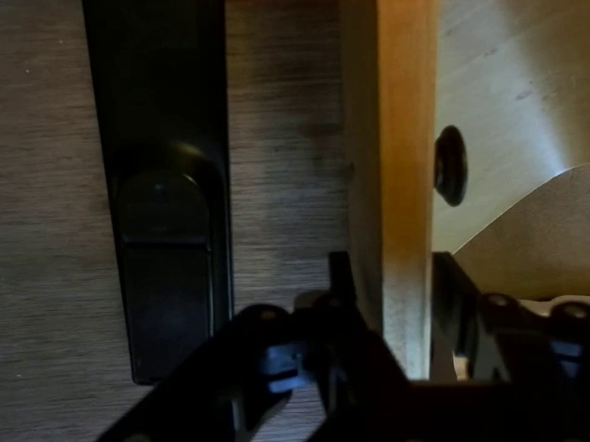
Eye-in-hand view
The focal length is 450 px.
Verify: the dark round knob at pixel (451,166) has smaller depth from the camera than point (428,206). Answer: Nope
If I drew a straight line from the dark round knob at pixel (451,166) to point (79,407), how long would it be? Answer: ~8.6 in
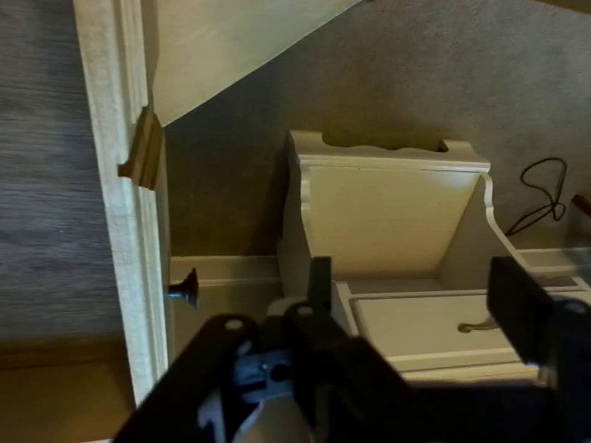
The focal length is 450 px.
Verify: the white nightstand at pixel (390,209) has smaller depth from the camera than point (204,425). Answer: Nope
If I drew a straight line from the white nightstand at pixel (390,209) to the dark knob at pixel (185,290), how long would it be? Answer: ~30.0 in
